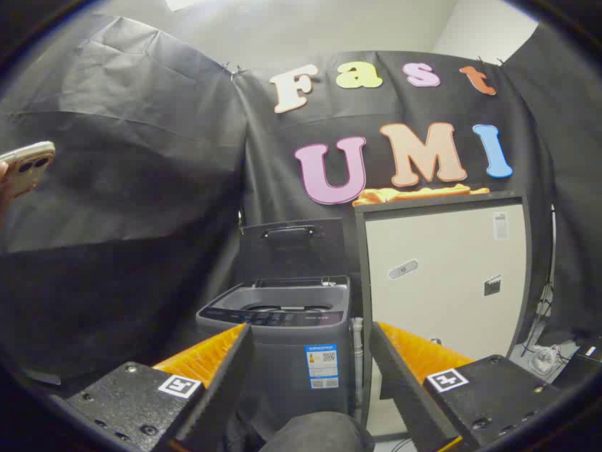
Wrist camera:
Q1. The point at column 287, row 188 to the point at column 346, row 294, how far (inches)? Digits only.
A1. 23.1

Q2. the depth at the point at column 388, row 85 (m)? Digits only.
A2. 0.865

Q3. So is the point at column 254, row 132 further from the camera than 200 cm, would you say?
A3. no

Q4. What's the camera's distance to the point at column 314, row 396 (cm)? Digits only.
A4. 40.7

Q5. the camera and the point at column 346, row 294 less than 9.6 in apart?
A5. no

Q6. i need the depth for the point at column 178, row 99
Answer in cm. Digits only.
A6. 61.8

